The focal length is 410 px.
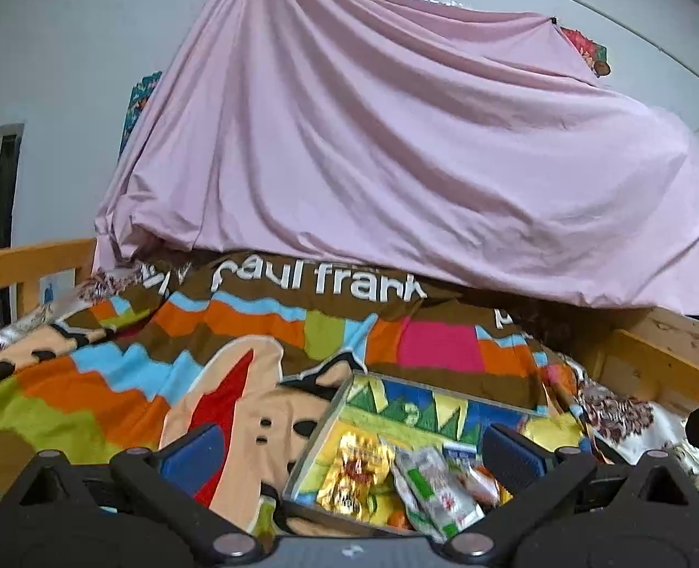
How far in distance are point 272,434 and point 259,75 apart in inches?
32.78

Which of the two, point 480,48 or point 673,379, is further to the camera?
point 480,48

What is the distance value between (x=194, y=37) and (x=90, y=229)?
629 millimetres

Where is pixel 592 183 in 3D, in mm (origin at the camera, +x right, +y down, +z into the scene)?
(467, -208, 671)

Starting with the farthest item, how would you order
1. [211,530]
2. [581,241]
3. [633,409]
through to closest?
[581,241] > [633,409] > [211,530]

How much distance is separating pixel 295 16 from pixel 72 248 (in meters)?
0.755

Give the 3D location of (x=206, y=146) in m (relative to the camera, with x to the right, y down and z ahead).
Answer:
(-0.334, -0.329, 0.877)

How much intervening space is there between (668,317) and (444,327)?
448mm

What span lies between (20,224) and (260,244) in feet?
3.164

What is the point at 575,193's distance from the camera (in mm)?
679

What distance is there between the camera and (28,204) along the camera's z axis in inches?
40.02

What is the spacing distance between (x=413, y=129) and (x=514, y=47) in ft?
1.870

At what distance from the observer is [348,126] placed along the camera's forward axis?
0.836m

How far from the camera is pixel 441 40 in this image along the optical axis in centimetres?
82.1

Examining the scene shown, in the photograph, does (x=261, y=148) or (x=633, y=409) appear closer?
(x=633, y=409)

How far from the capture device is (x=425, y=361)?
608 millimetres

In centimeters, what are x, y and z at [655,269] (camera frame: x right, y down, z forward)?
(59.8, -4.6, 63.0)

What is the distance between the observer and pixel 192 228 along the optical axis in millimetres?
834

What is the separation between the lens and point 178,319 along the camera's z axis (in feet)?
1.863

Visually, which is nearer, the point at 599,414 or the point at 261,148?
the point at 599,414

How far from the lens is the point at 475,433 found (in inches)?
20.06

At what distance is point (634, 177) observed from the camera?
644mm

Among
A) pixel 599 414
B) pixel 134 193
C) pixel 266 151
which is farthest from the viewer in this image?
pixel 266 151
